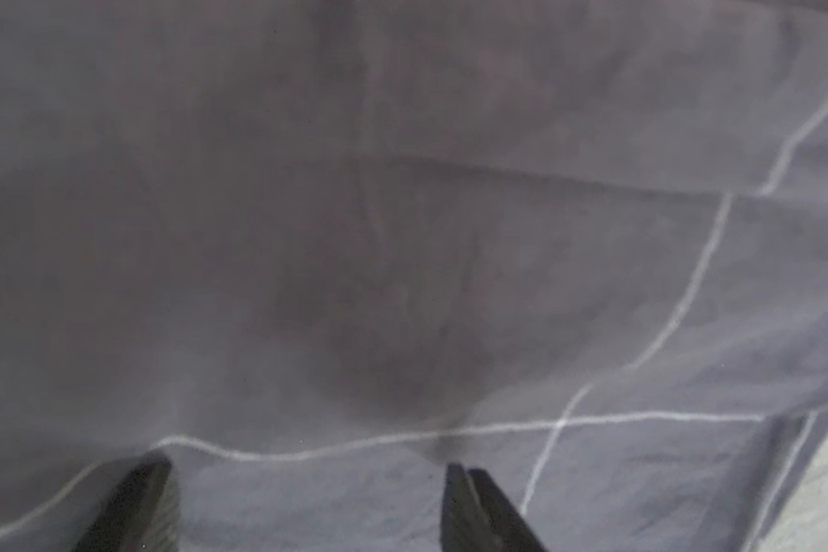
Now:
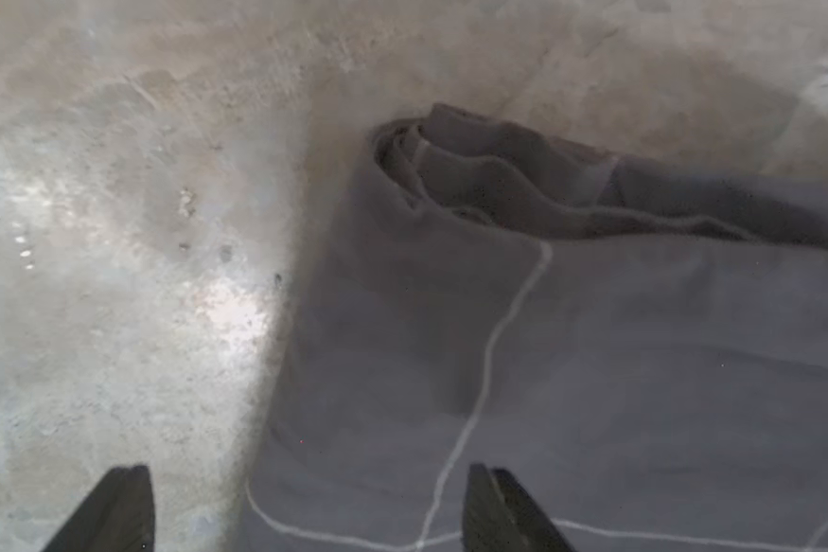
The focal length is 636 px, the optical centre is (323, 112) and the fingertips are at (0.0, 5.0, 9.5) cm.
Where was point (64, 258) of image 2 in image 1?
out of view
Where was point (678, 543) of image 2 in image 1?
[397, 443]
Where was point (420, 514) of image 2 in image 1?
out of view
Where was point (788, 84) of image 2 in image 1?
out of view
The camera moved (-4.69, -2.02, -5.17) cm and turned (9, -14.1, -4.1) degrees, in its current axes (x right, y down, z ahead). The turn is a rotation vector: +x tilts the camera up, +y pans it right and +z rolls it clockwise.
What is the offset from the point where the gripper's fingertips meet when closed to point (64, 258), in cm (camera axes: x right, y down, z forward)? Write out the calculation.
Same point in image 1: out of view, so can't triangulate
Depth by eye: about 12.0 cm
Right of the camera: about -4.9 cm
Down from the camera: about 2.6 cm
From the fingertips = (right, down, depth) - fingertips = (-4.9, 2.6, 12.0) - (0.0, 5.0, 9.5) = (-4.9, -2.4, 2.5) cm
Would the fingertips close on that exact spot? no
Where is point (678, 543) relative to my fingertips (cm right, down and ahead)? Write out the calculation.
Same point in image 1: (397, 443)
Lens distortion: small
Corrected for the turn = (397, 443) rotated by (-9, 14.1, 4.1) degrees = (549, 621)
Shift in x = 549 - 678 = -129 px
Pixels from centre = 549 - 323 = 226 px
Depth = (focal length * move right - pixels from centre * move ahead) / shift = (636 * (-4.69) - 226 * (-5.17)) / (-129) = (-2982.84 - (-1168.42)) / (-129) = -1814.42 / (-129) = 14.1 cm
Right of the camera: about 7.9 cm
Down from the camera: about 9.0 cm
From the fingertips = (right, down, depth) - fingertips = (7.9, 9.0, 14.1) - (0.0, 5.0, 9.5) = (7.9, 4.0, 4.6) cm
Would the fingertips close on that exact spot? no
